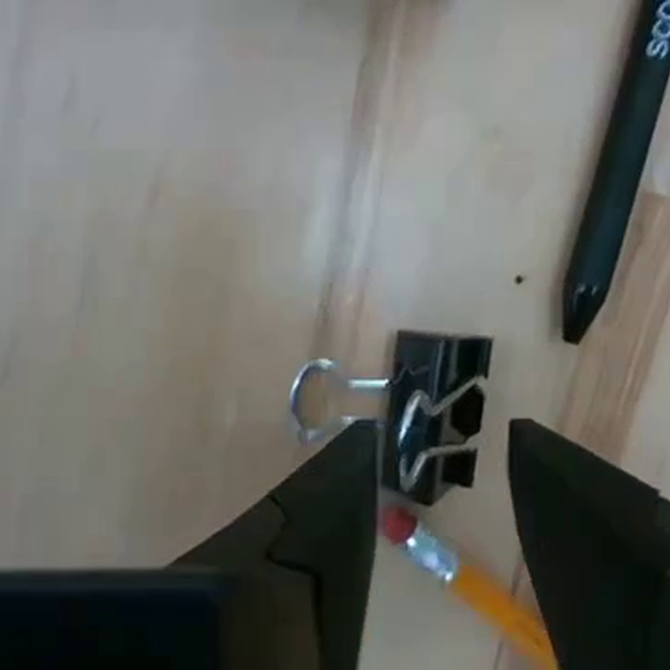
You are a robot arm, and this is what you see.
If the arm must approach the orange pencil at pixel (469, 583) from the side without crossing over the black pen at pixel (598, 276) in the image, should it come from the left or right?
left
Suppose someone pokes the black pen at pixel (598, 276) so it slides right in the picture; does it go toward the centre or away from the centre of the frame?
away from the centre
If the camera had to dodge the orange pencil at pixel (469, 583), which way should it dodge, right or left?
left
